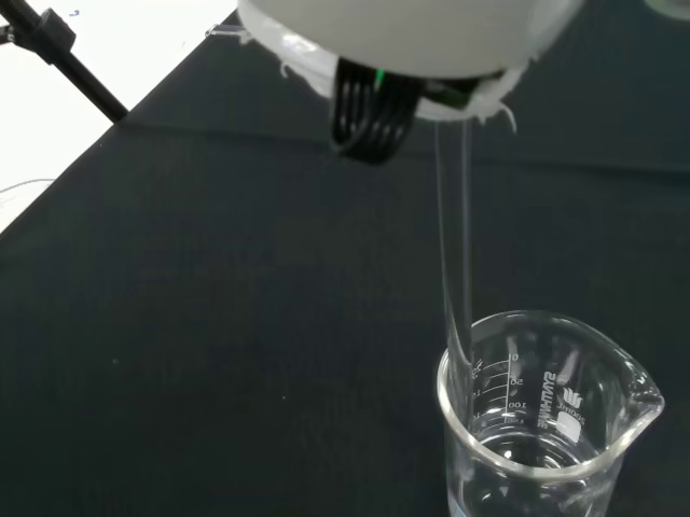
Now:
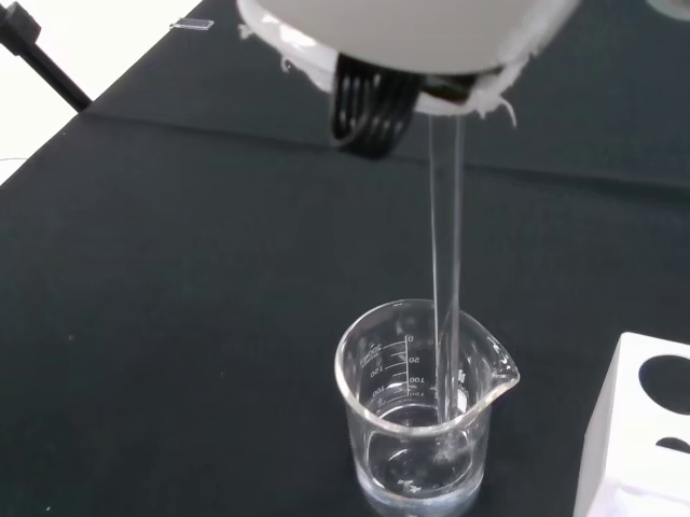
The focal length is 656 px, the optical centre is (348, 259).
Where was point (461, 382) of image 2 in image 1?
[576, 408]
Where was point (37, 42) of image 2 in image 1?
[72, 50]
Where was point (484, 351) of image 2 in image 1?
[614, 371]
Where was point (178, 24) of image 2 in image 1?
[214, 30]
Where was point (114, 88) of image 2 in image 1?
[151, 97]
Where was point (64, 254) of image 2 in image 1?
[105, 271]
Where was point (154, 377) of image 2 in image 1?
[209, 404]
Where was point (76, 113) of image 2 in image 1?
[111, 124]
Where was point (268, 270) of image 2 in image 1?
[327, 283]
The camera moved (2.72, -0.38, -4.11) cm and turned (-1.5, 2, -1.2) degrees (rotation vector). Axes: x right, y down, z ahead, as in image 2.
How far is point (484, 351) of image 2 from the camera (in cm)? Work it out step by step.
Same point in image 1: (614, 371)
Lens distortion: small
With the camera's turn undone = (614, 371) rotated by (1.5, -2, 1.2) degrees = (584, 357)
Disparity in x = 584 - 484 = 100 px
Pixels from centre = 584 - 348 = 236 px
Depth = (focal length * move right - pixels from centre * move ahead) / disparity = (656 * 2.72 - 236 * (-4.11)) / 100 = (1784.32 - (-969.96)) / 100 = 2754.28 / 100 = 27.5 cm
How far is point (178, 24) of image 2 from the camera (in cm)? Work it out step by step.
Same point in image 1: (214, 30)
Lens distortion: small
With the camera's turn undone = (214, 30) rotated by (1.5, -2, 1.2) degrees = (194, 6)
Disparity in y = 6 - 24 = -18 px
Pixels from centre = 6 - 259 = -253 px
Depth = (focal length * move down - pixels from centre * move ahead) / disparity = (656 * (-0.38) - (-253) * (-4.11)) / (-18) = (-249.28 - 1039.83) / (-18) = -1289.11 / (-18) = 71.6 cm
